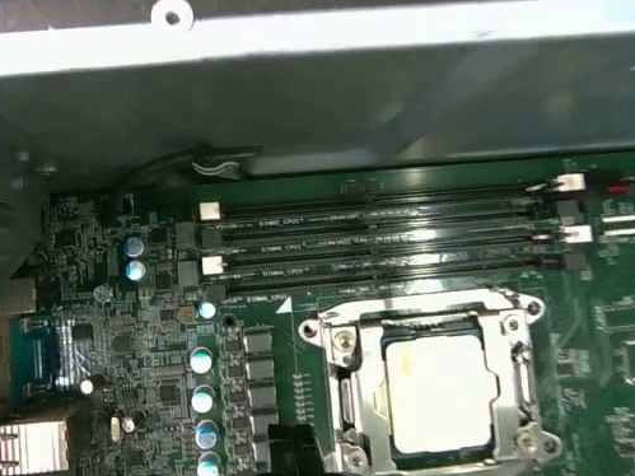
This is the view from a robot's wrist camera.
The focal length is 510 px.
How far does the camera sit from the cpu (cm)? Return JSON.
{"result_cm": 19.5}

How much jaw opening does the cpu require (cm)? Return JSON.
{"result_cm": 4.5}

